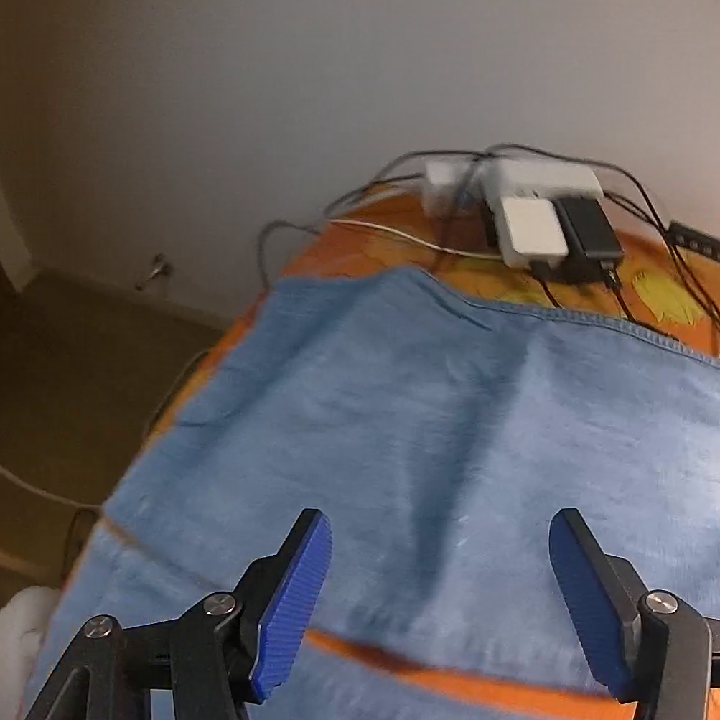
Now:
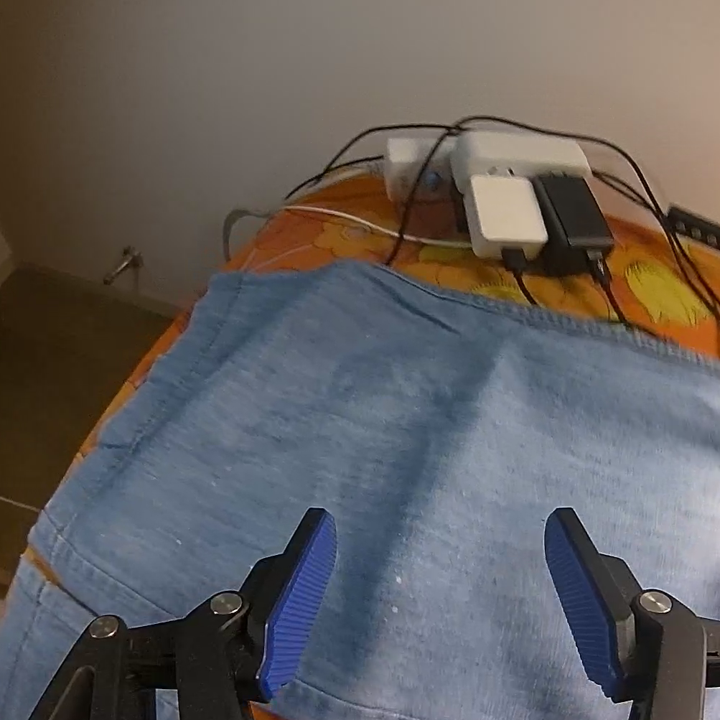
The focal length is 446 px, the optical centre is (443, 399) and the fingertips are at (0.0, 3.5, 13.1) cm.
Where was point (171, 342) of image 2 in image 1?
[240, 335]
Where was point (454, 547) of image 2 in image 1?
[504, 494]
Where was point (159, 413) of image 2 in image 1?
[237, 393]
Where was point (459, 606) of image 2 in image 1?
[510, 541]
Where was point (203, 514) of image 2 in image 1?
[284, 477]
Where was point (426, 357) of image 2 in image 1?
[470, 349]
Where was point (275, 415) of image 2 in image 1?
[347, 394]
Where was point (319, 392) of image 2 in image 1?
[384, 375]
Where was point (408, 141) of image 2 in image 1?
[445, 165]
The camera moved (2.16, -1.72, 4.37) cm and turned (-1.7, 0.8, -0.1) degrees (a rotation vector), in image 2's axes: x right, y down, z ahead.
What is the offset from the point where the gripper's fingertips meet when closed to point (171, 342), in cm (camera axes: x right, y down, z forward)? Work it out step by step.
Match in image 1: (240, 335)
Lens distortion: too large to triangulate
Depth ≈ 23.0 cm
Right of the camera ≈ -16.3 cm
Down from the camera ≈ -3.4 cm
Offset = (right, down, depth) − fingertips = (-16.3, -3.4, 23.0) − (0.0, 3.5, 13.1) = (-16.3, -6.9, 9.9) cm
Between the fingers? no
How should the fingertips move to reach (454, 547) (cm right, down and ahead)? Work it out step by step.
Match in image 1: (504, 494)
Lens distortion: small
Corrected for the turn = (504, 494) rotated by (1.7, -0.8, 0.1) degrees = (497, 480)
Disparity in y = 480 − 547 = -67 px
Pixels from centre = 480 − 399 = 81 px
Depth = (focal length × move down − pixels from centre × move ahead) ÷ disparity = (446 × (-1.72) − 81 × 4.37) ÷ (-67) = (-767.12 − 353.97) ÷ (-67) = -1121.09 ÷ (-67) = 16.7 cm
Right of the camera ≈ 0.4 cm
Down from the camera ≈ 5.8 cm
Offset = (right, down, depth) − fingertips = (0.4, 5.8, 16.7) − (0.0, 3.5, 13.1) = (0.4, 2.3, 3.6) cm
Between the fingers? no
